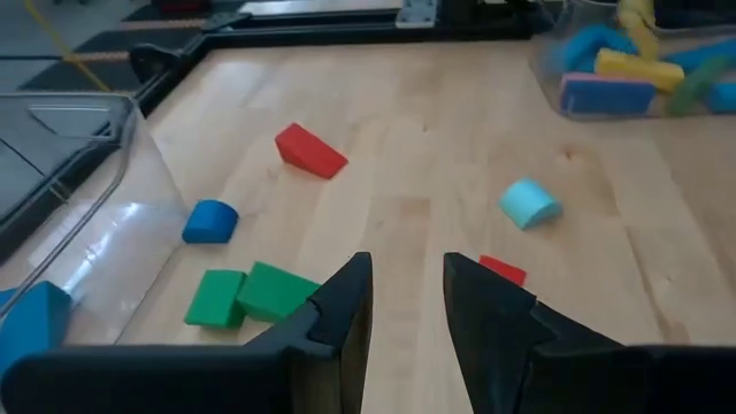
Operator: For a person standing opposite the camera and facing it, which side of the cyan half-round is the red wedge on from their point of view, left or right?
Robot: right
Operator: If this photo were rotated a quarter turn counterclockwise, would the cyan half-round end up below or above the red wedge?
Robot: above
